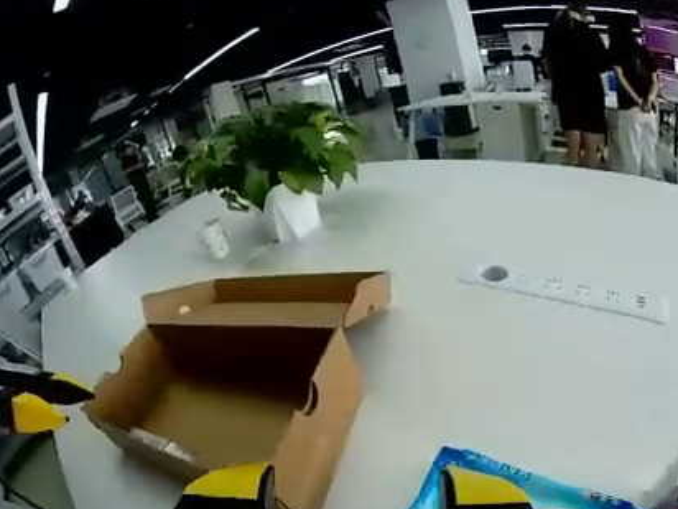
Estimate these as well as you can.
A straight line from the shoe box at (x=242, y=384) to point (x=468, y=424) would be 26.1 cm long.
Subtracting the depth of point (x=377, y=392) from that of the shoe box at (x=242, y=384) gives 5.6 cm.
Measured from the camera, point (x=468, y=424) is 26.6 cm away.
Point (x=99, y=407) is at a depth of 31.5 cm.
From the lens, point (x=106, y=111) is about 446.6 cm away.
